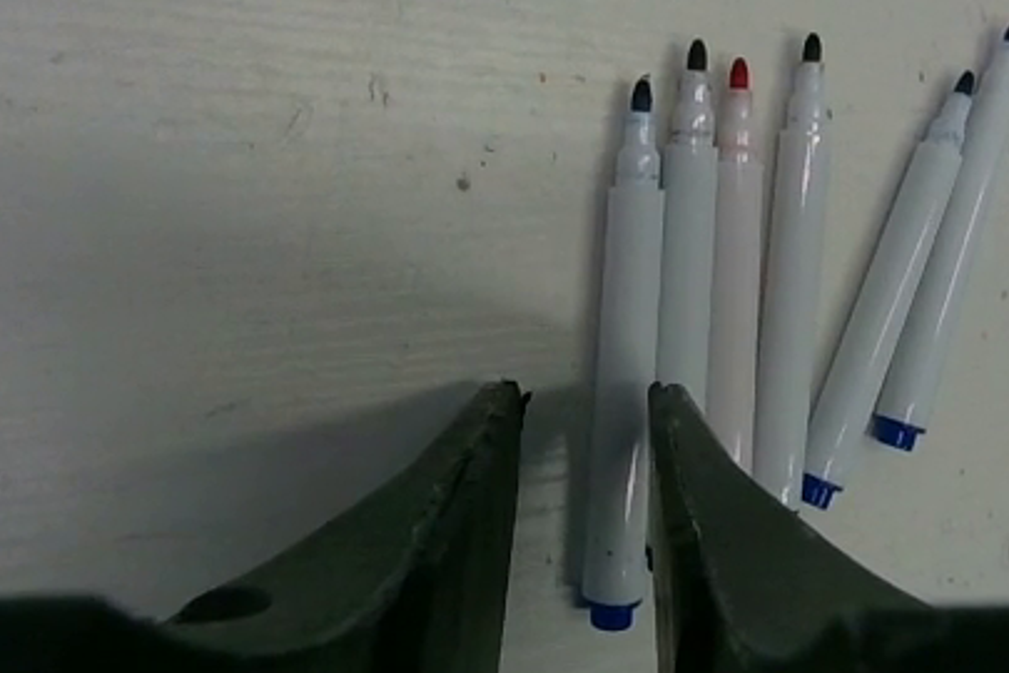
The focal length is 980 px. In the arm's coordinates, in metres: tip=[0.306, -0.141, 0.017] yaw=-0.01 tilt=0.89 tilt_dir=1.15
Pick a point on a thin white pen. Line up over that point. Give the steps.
Thin white pen: at (631, 250)
Going straight down, the gripper lands at: (570, 387)
Error right in the picture ~ 0.010 m
Error up in the picture ~ 0.022 m
Picture right, in the arm's axes = (cos(yaw), sin(yaw)) = (cos(-0.01), sin(-0.01)) = (1.000, -0.010)
Picture up, in the arm's axes = (-sin(yaw), cos(yaw)) = (0.010, 1.000)
Move = error right * picture right + error up * picture up = 0.010 * (1.000, -0.010) + 0.022 * (0.010, 1.000) = (0.010, 0.022) m
New position = tip + move = (0.306, -0.141) + (0.010, 0.022) = (0.316, -0.119) m
Length of the move = sqrt(0.010**2 + 0.022**2) = 0.024 m
Lined up before moving (within 0.02 m)? 0.024 >= 0.02, so no
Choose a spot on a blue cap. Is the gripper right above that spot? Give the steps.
Blue cap: at (893, 432)
Going straight down, the gripper lands at: (570, 387)
Error right in the picture ~ 0.065 m
Error up in the picture ~ -0.014 m
Picture right, in the arm's axes = (cos(yaw), sin(yaw)) = (cos(-0.01), sin(-0.01)) = (1.000, -0.010)
Picture up, in the arm's axes = (-sin(yaw), cos(yaw)) = (0.010, 1.000)
Move = error right * picture right + error up * picture up = 0.065 * (1.000, -0.010) + (-0.014) * (0.010, 1.000) = (0.065, -0.015) m
New position = tip + move = (0.306, -0.141) + (0.065, -0.015) = (0.371, -0.156) m
Length of the move = sqrt(0.065**2 + (-0.015)**2) = 0.067 m
Lined up (within 0.02 m)? 0.067 >= 0.02, so no
